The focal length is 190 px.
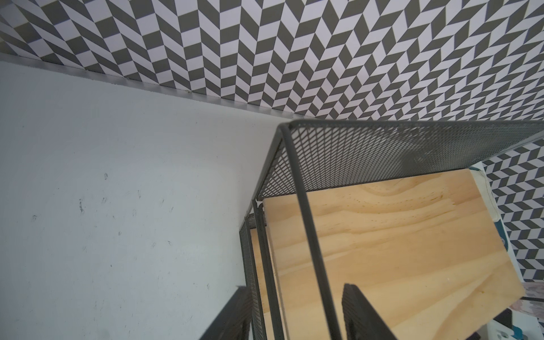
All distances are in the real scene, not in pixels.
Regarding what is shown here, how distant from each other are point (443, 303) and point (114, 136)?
443 millimetres

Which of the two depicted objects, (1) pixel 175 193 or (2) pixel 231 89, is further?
(2) pixel 231 89

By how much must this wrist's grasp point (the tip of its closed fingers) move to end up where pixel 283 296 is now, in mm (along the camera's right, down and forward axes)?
(-1, 26, 37)

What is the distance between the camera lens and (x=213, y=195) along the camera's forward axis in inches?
11.77

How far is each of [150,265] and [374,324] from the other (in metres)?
0.281

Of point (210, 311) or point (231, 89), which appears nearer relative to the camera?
point (210, 311)

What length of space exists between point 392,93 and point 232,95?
31.7cm

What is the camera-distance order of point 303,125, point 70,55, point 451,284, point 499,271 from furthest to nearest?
point 70,55 > point 499,271 > point 451,284 > point 303,125

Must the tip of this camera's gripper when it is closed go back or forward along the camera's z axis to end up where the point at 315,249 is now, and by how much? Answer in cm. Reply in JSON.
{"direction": "back", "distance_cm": 2.2}

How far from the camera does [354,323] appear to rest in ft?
0.236

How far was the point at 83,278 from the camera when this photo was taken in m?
0.223

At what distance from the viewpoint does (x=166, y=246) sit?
0.849ft

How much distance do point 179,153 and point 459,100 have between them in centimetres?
57.7

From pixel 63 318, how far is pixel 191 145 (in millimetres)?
237

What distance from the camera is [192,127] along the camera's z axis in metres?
0.321

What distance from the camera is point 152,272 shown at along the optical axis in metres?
0.245

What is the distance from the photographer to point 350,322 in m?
0.075

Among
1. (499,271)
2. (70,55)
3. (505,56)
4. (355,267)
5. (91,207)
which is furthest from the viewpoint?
(505,56)

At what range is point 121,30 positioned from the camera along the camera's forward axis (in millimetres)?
252

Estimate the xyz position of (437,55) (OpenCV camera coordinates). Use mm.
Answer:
(256, -194, 318)

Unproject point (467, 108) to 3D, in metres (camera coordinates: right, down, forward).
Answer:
(0.427, -0.155, 0.442)

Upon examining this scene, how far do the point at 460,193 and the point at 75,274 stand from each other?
46.1 cm

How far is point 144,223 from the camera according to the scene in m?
0.258

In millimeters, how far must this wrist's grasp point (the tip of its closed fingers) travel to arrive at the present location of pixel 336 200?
100

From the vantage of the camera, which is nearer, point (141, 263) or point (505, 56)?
point (141, 263)

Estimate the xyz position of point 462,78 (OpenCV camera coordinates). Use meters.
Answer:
(0.342, -0.182, 0.364)

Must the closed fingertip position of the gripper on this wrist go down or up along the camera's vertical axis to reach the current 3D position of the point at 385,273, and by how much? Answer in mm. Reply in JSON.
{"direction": "down", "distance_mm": 28}
